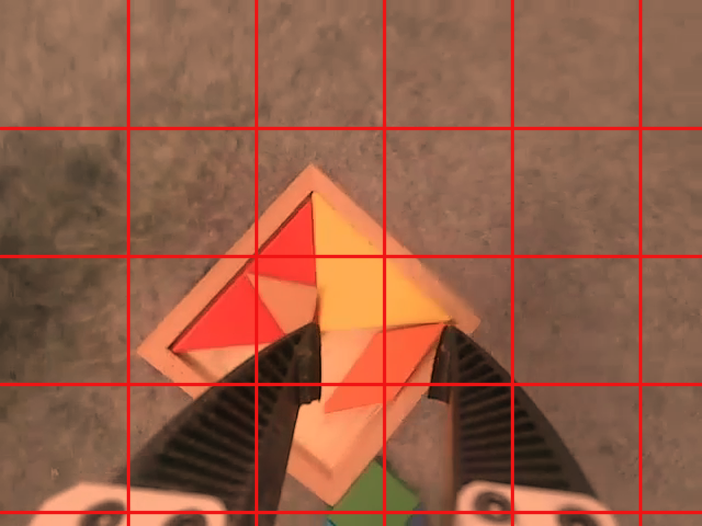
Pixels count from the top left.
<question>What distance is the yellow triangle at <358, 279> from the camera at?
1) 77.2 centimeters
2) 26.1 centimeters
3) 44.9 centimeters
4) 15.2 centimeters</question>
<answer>2) 26.1 centimeters</answer>
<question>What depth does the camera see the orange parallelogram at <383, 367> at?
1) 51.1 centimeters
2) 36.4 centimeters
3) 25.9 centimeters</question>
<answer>3) 25.9 centimeters</answer>
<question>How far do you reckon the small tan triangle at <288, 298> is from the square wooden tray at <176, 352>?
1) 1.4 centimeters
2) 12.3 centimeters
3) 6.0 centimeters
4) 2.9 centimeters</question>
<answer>3) 6.0 centimeters</answer>
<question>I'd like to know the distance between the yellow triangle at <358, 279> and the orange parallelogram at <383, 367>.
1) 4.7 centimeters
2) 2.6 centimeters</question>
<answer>1) 4.7 centimeters</answer>
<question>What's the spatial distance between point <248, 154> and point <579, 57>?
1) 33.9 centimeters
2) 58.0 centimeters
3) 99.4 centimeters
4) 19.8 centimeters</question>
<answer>4) 19.8 centimeters</answer>
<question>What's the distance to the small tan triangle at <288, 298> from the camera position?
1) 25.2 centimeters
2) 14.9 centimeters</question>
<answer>1) 25.2 centimeters</answer>
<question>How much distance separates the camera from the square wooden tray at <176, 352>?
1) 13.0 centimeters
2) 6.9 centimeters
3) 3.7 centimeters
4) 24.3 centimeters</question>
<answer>4) 24.3 centimeters</answer>
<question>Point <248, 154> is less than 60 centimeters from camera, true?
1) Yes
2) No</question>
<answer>1) Yes</answer>
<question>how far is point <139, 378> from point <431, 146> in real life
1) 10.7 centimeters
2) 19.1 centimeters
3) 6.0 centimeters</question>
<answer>2) 19.1 centimeters</answer>
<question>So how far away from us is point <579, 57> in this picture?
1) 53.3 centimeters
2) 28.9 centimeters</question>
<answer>2) 28.9 centimeters</answer>
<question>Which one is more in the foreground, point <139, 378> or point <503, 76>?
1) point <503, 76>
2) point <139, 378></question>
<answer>2) point <139, 378></answer>
